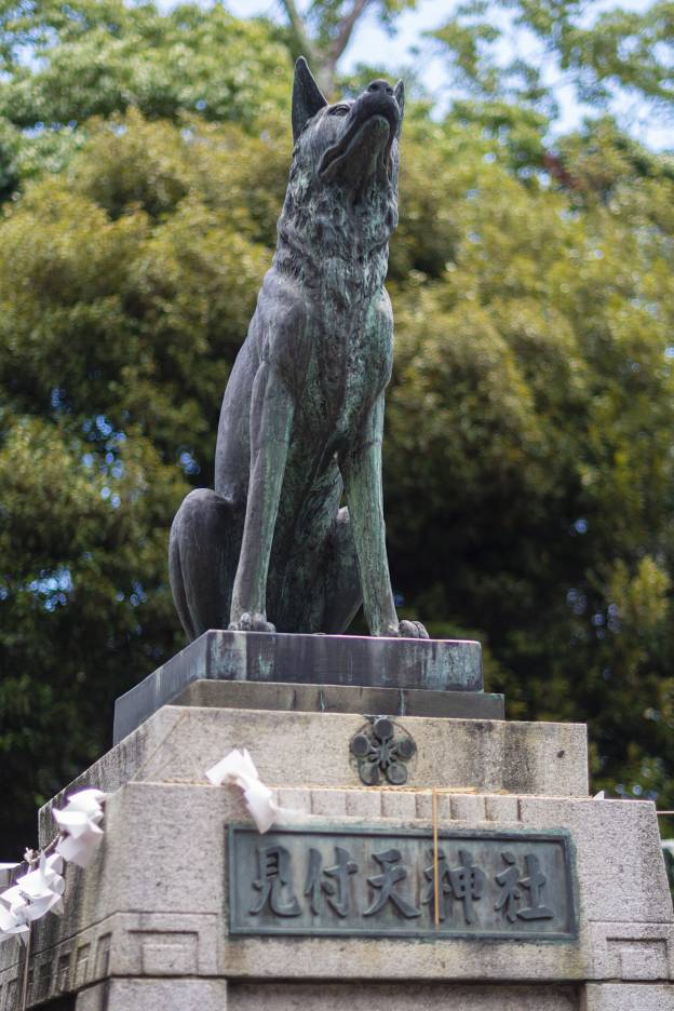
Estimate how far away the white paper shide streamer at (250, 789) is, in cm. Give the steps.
Opposite edges: (218, 761), (277, 820)
True size ≈ 26.7 cm
Size in pixels = sqrt((277 - 218)^2 + (820 - 761)^2) = 83 px
Focal length ≈ 3060 px
Distance from the camera = focal length * true size / size in pixels = 3060 * 26.7 / 83 = 984.4 cm
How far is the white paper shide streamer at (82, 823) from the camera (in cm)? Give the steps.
Opposite edges: (85, 789), (79, 867)
True size ≈ 25.6 cm
Size in pixels = sqrt((85 - 79)^2 + (867 - 789)^2) = 78 px
Distance from the camera = focal length * true size / size in pixels = 3060 * 25.6 / 78 = 1004.3 cm
